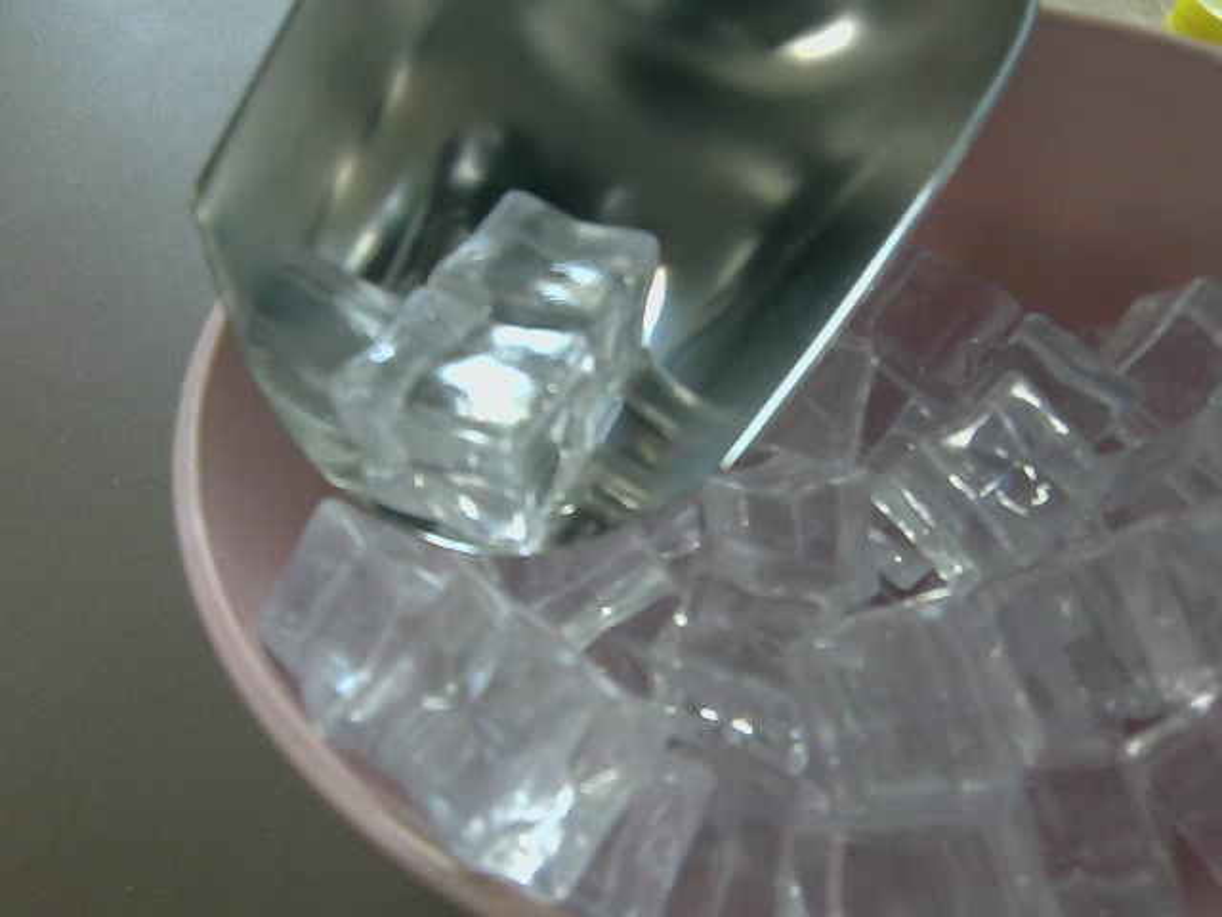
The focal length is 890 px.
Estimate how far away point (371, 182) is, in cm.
16.0
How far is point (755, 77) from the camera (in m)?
0.17
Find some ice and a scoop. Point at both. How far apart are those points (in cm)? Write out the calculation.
Ice: at (524, 755), depth ≈ 12.1 cm
Scoop: at (770, 191), depth ≈ 17.7 cm
Difference across the image ≈ 10.3 cm
Depth difference = 17.7 − 12.1 = 5.6 cm
Distance = √(difference across the image² + depth difference²) = √(10.3² + 5.6²) = 11.7 cm
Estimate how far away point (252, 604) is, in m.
0.13
